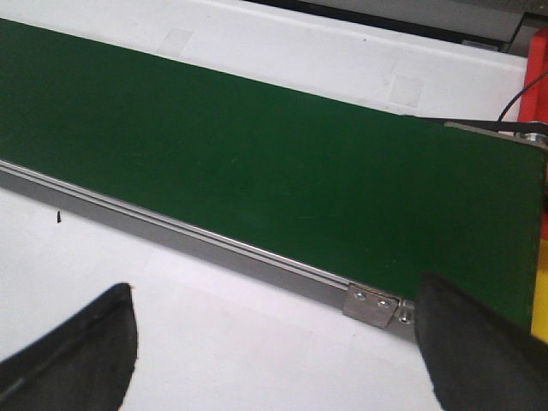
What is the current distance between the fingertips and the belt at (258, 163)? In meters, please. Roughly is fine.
I estimate 0.22 meters.
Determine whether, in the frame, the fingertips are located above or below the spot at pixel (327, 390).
In the frame, the fingertips are above the spot at pixel (327, 390).
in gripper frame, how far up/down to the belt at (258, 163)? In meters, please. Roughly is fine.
Move 0.02 meters down.
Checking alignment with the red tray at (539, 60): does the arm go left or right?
Right, that's it.
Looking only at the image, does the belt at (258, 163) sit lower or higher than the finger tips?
In the image, the belt at (258, 163) appears higher than the finger tips.
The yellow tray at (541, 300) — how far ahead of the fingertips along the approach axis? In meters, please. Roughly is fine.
About 0.19 meters, forward only.
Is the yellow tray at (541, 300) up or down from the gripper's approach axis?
Go down.
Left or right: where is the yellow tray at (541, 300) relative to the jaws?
Going by the photo, right.
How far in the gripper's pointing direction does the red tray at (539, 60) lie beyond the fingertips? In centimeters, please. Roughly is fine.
34 centimeters in the pointing direction.
